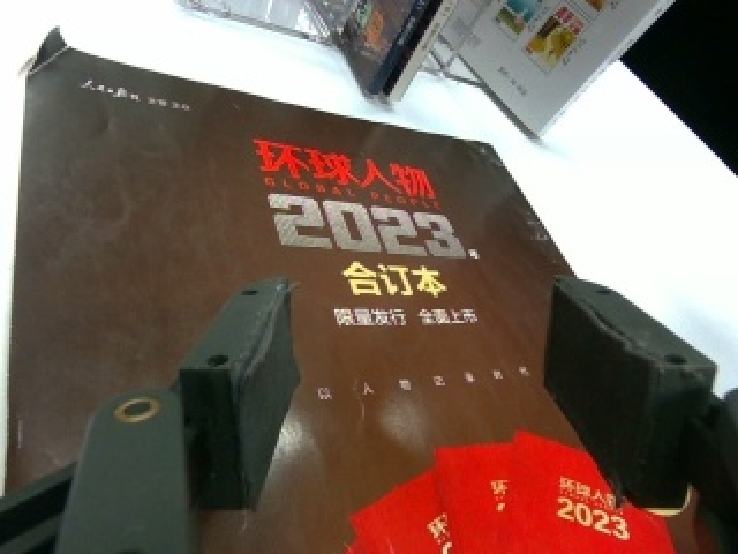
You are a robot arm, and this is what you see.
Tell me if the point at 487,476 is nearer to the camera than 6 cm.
No.

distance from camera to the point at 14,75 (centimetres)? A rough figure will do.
15 cm.

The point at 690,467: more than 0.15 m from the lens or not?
No.

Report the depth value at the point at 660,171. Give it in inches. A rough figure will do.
16 in.

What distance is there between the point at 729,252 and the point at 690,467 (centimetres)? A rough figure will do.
37 cm.

